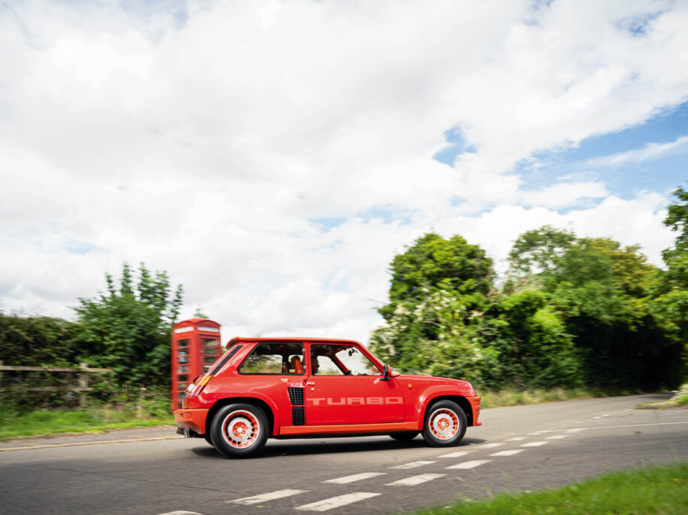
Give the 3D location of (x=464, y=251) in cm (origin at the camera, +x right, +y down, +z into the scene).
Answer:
(552, -27, 2770)

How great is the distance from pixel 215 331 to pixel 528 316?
15.2 m

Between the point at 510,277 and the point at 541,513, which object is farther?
the point at 510,277

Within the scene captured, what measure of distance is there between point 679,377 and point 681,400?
716 inches

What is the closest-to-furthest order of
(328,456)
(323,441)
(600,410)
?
1. (328,456)
2. (323,441)
3. (600,410)

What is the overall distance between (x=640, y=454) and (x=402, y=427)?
3.38m

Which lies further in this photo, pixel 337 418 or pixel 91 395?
pixel 91 395

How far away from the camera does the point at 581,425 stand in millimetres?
13253

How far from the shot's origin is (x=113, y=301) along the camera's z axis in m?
16.8

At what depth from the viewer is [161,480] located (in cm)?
696

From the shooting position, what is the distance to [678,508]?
13.5ft

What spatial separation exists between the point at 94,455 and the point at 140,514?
492 cm

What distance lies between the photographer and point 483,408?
68.4ft

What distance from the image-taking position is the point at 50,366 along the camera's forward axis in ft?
48.9

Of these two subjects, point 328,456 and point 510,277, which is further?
point 510,277

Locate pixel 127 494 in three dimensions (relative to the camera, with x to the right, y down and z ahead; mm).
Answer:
(-2186, 2393, 6136)

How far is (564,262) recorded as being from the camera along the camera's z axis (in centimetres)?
3619

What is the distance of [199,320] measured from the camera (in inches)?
596

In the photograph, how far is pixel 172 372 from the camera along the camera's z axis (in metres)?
15.7

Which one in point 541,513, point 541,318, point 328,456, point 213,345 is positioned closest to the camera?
point 541,513

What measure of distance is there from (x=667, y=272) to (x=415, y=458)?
22975 mm

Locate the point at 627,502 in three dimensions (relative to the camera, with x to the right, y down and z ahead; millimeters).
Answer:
(2070, 1789, 4407)

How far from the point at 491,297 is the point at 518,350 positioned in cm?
257
